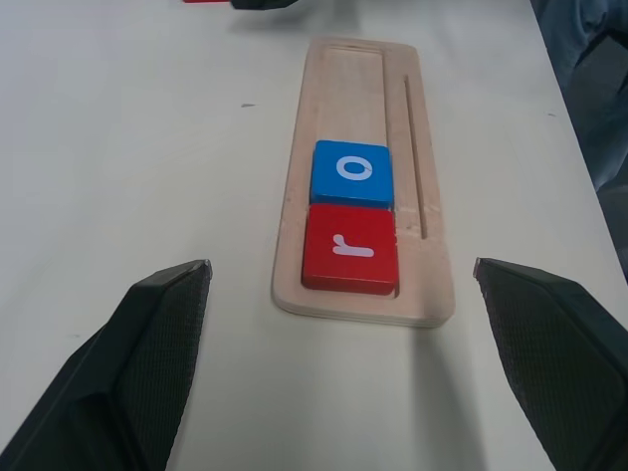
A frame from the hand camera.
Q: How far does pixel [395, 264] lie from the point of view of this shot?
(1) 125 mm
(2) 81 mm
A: (1)
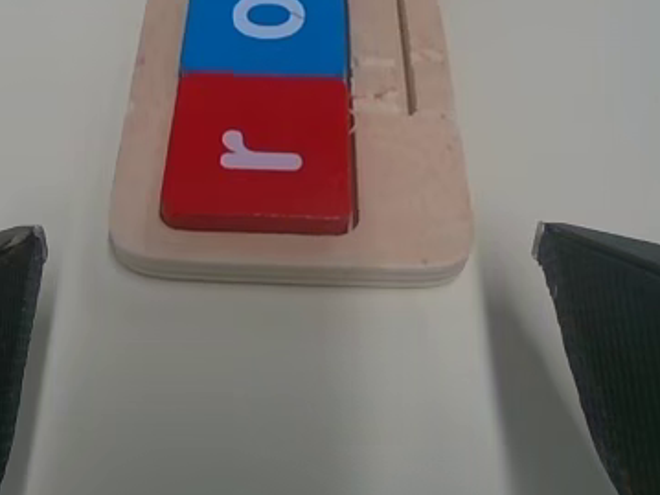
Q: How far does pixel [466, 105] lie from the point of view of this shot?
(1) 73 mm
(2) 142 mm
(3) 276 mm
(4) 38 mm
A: (2)
